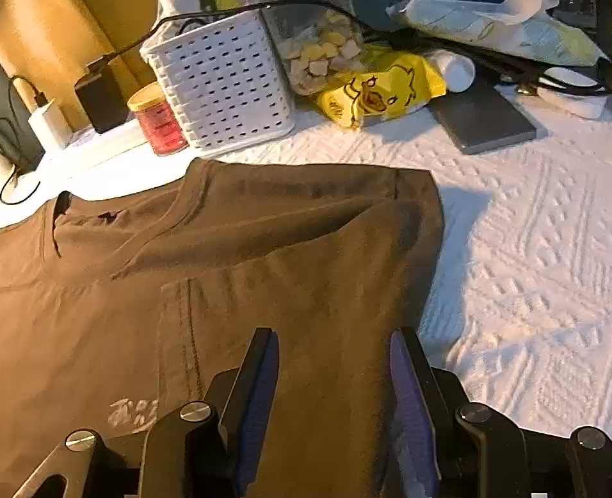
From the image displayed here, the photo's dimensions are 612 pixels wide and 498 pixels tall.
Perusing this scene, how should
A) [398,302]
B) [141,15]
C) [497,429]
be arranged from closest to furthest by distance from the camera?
1. [497,429]
2. [398,302]
3. [141,15]

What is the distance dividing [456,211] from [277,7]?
19.6 cm

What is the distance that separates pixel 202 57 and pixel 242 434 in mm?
276

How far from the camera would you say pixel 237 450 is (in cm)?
7.2

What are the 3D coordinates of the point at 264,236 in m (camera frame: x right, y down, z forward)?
(-0.025, -0.007, 0.240)

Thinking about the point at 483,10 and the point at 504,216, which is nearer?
the point at 504,216

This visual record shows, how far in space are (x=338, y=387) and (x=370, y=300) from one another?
0.04 metres

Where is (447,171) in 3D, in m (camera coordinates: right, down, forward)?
(0.095, -0.052, 0.249)

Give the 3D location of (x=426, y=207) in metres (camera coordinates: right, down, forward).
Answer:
(0.068, -0.023, 0.215)

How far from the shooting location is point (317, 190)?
25.5 cm

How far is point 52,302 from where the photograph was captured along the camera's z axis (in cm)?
26.2

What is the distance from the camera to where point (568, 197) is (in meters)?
0.20

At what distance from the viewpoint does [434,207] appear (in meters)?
0.21

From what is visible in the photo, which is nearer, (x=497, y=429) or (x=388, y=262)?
(x=497, y=429)

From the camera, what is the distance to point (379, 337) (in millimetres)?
170

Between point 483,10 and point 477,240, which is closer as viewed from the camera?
point 477,240

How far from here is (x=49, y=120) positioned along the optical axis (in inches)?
14.70

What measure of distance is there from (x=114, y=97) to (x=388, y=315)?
372mm

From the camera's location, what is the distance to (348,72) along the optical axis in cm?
29.1

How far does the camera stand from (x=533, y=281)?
0.18m

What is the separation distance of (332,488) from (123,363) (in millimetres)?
142

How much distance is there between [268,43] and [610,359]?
1.015 feet

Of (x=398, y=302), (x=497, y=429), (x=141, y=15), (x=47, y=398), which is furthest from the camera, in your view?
(x=141, y=15)
